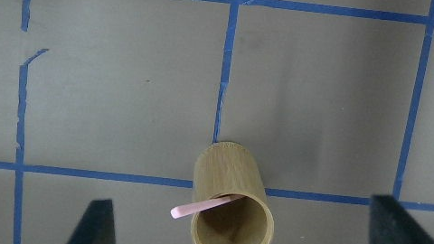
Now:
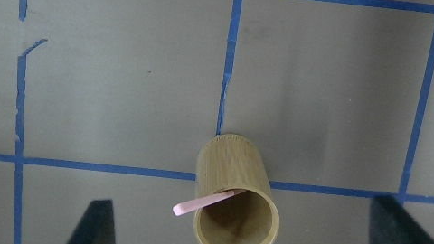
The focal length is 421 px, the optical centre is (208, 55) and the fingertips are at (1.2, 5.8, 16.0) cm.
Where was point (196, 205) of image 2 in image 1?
[193, 209]
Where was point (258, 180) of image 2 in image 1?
[253, 186]
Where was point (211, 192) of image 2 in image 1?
[207, 197]
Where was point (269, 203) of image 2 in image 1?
[265, 209]
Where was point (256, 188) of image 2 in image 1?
[251, 194]
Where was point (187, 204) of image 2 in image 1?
[185, 208]
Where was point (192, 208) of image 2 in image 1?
[189, 212]
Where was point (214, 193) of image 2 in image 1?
[211, 199]
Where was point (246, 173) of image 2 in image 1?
[242, 179]
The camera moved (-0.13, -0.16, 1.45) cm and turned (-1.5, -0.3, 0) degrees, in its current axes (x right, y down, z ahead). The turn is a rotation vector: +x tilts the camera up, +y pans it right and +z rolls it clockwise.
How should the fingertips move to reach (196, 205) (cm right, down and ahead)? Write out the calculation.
In image 1: (193, 209)
Lens distortion: small
Corrected for the turn = (193, 209) rotated by (1.5, 0.3, 0) degrees = (195, 197)
Disparity in y = 197 - 205 = -8 px, too small to triangulate
Estimated depth ~ 34.5 cm
Right of the camera = (x - centre x) * depth / focal length = (196 - 208) * 34.5 / 421 = -1.0 cm
Down from the camera = (y - centre y) * depth / focal length = (205 - 55) * 34.5 / 421 = 12.3 cm
Offset = (right, down, depth) - fingertips = (-1.0, 12.3, 34.5) - (1.2, 5.8, 16.0) = (-2.2, 6.5, 18.5) cm
Between the fingers? no
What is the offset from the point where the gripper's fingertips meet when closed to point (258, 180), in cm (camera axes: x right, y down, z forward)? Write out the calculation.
In image 1: (253, 186)
Lens distortion: small
Corrected for the turn = (253, 186) rotated by (1.5, 0.3, 0) degrees = (255, 174)
Disparity in y = 174 - 180 = -6 px, too small to triangulate
Estimated depth ~ 41.4 cm
Right of the camera = (x - centre x) * depth / focal length = (258 - 208) * 41.4 / 421 = 4.9 cm
Down from the camera = (y - centre y) * depth / focal length = (180 - 55) * 41.4 / 421 = 12.3 cm
Offset = (right, down, depth) - fingertips = (4.9, 12.3, 41.4) - (1.2, 5.8, 16.0) = (3.7, 6.5, 25.4) cm
Between the fingers? no
